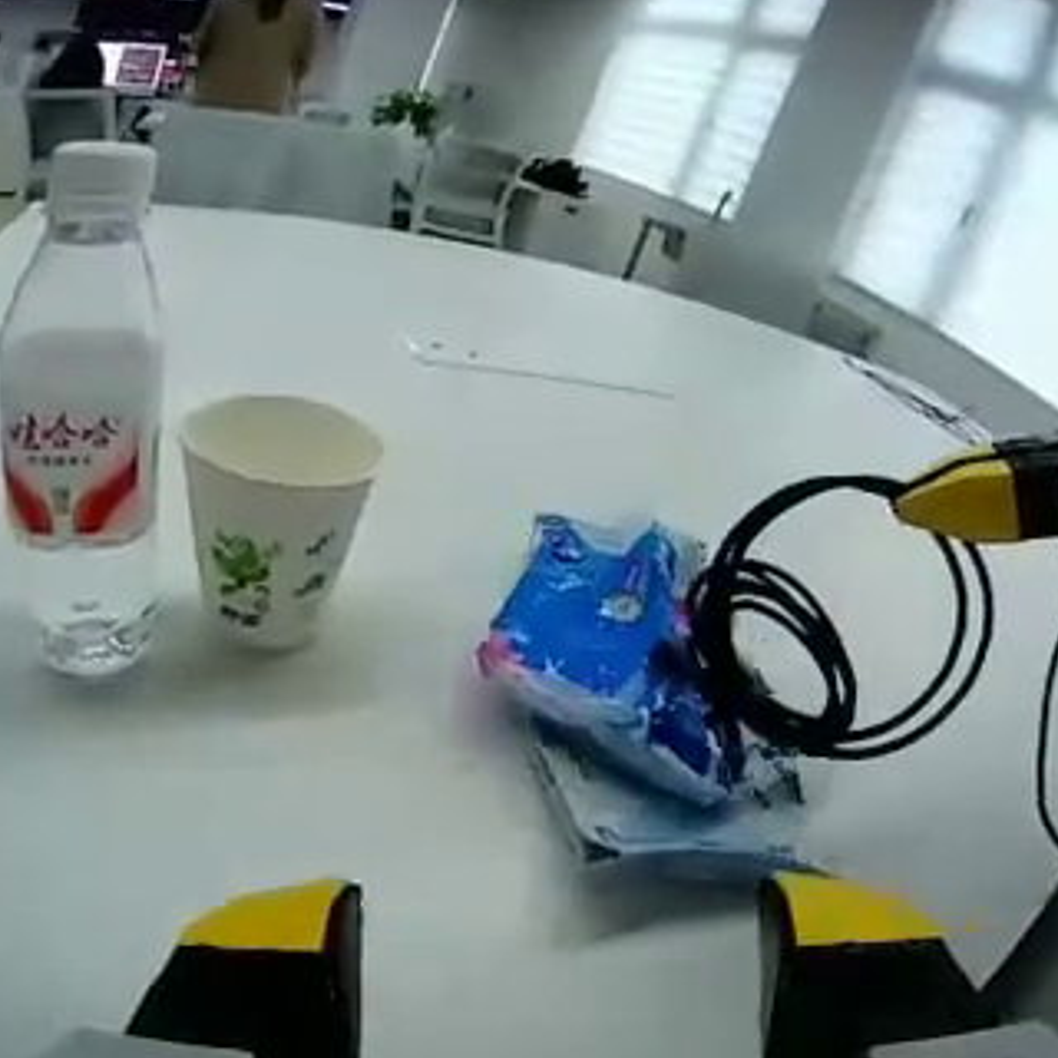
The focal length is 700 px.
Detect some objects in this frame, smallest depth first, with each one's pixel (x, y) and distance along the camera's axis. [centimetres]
paper cup: [279, 487]; 20.5 cm
blue plastic packet: [590, 633]; 26.9 cm
gray office chair: [209, 157]; 88.1 cm
gray office chair: [342, 173]; 103.4 cm
gray office chair: [54, 117]; 156.2 cm
computer monitor: [137, 67]; 207.4 cm
green potted plant: [418, 110]; 298.0 cm
gray office chair: [464, 190]; 308.6 cm

